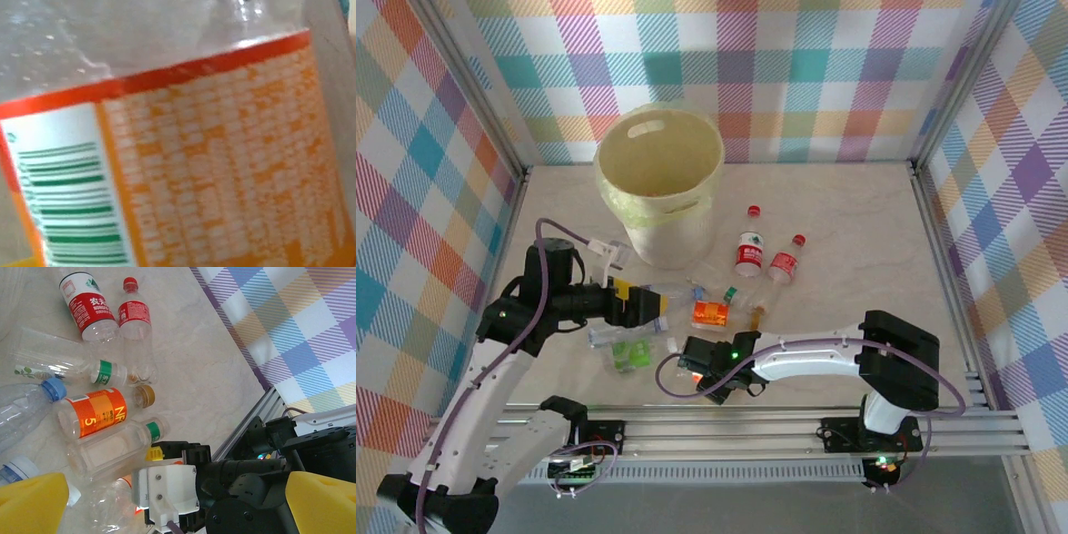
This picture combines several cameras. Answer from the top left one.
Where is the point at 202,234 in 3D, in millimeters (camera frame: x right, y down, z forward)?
(3, 13, 58)

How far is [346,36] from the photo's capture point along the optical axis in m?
0.103

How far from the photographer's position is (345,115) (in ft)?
0.352

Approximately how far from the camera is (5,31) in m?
0.093

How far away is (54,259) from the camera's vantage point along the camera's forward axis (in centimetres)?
6.4

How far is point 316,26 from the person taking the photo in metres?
0.102

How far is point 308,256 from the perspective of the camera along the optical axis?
0.208ft

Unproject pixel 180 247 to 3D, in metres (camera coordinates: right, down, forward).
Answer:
(0.000, 0.015, 0.058)

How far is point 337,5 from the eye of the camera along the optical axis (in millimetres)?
101

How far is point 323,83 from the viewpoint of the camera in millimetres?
105

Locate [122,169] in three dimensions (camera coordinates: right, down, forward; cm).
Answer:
(-0.7, 0.5, 5.6)

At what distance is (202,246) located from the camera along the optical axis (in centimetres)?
5.8
